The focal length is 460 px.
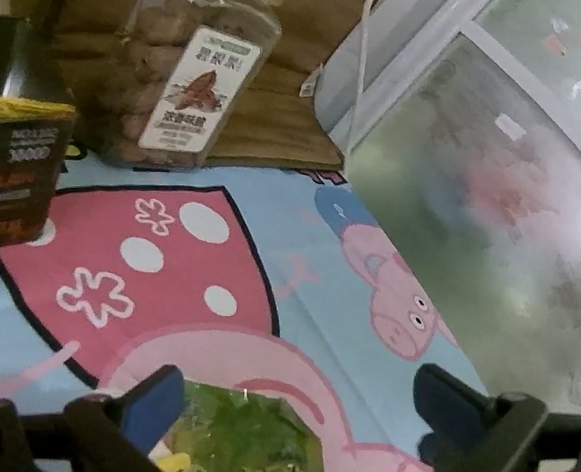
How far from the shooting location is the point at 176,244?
293 mm

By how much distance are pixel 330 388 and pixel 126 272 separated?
149 millimetres

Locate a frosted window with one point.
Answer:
[567,152]

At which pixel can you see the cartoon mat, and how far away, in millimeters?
[294, 238], 382 millimeters

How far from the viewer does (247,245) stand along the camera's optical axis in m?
0.34

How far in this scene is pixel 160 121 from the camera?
0.977ft

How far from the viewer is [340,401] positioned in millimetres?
283

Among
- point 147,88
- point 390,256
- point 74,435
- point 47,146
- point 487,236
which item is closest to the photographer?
point 74,435

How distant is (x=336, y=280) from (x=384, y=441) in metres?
0.14

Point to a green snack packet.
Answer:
[251,435]

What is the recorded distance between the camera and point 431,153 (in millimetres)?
553

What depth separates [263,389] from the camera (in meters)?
0.25

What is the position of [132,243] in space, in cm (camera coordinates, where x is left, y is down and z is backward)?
(9.8, 0.4, -27.1)

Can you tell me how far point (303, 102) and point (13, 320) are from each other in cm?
48.7

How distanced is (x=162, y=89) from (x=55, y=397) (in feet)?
0.65

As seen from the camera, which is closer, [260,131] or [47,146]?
[47,146]

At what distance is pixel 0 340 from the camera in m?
0.18

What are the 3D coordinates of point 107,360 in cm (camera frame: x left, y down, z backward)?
(9.1, 6.0, -20.5)

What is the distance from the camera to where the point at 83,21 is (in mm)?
343

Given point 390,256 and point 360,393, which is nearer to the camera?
point 360,393
